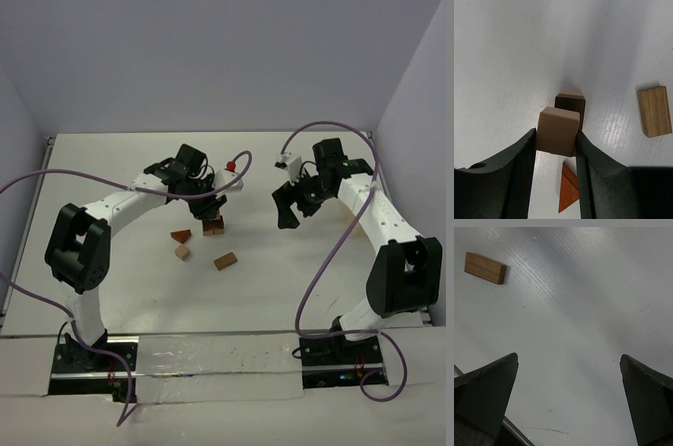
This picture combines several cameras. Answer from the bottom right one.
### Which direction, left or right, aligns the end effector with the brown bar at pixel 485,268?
Pretty sure it's left.

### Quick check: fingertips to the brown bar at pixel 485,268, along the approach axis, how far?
Still 16.2 cm.

